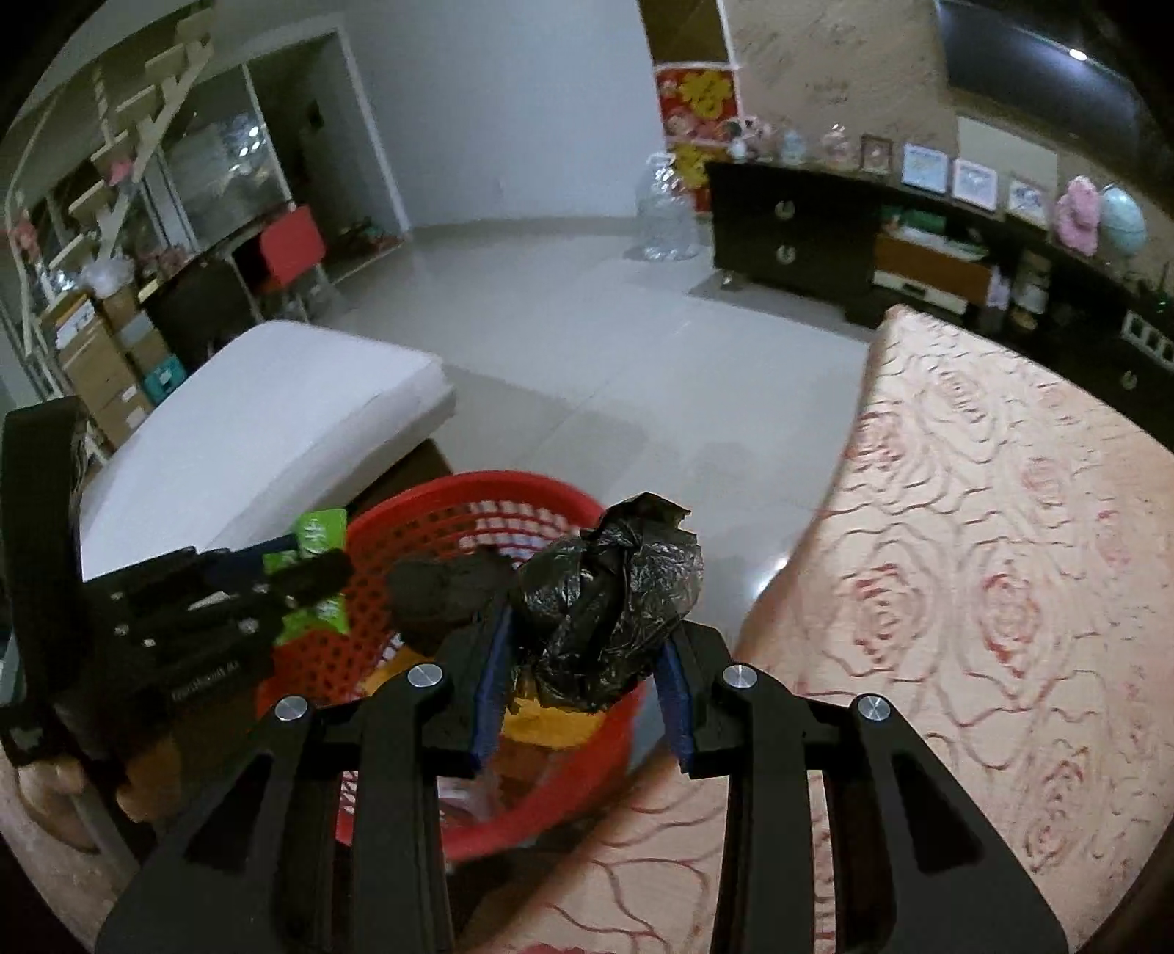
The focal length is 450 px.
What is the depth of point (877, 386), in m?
0.332
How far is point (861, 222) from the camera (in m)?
0.890
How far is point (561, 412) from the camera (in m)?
1.056
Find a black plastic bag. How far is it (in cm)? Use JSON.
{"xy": [601, 597], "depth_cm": 9.9}
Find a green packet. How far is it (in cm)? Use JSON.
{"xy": [320, 531], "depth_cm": 18.4}
